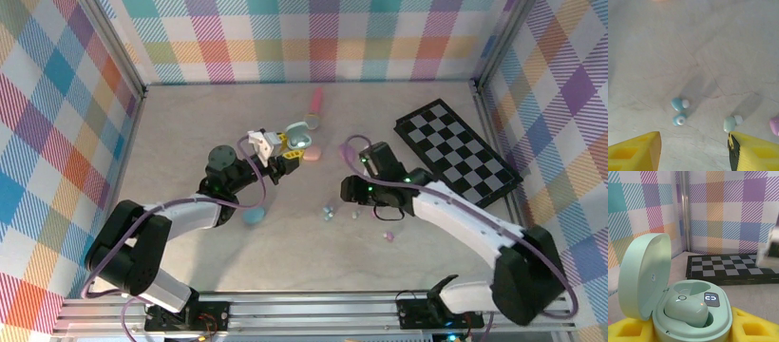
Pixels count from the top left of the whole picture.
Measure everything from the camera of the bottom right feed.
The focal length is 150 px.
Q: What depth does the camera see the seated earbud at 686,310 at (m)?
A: 0.065 m
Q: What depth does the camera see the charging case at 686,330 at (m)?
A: 0.058 m
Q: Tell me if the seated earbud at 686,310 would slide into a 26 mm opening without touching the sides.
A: Yes
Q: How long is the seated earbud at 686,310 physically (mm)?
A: 21 mm
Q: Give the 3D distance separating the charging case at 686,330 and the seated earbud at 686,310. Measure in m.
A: 0.009 m
